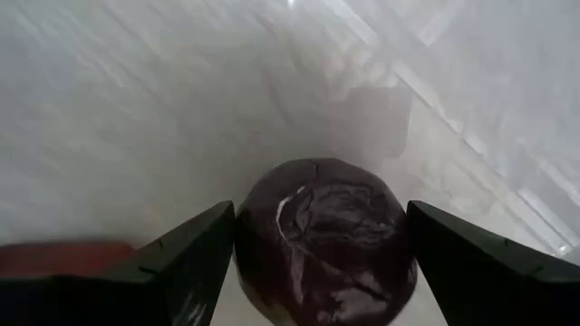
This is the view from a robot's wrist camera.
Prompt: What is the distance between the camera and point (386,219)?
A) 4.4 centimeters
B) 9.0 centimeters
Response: B)

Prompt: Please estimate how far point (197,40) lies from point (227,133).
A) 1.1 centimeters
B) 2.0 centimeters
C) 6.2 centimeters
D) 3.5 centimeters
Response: D)

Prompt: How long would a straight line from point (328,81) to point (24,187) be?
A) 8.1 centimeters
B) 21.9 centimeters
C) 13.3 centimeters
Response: C)

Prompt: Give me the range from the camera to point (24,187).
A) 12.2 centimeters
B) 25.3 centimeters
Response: A)

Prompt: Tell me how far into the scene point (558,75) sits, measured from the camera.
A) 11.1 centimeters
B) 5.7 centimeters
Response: A)

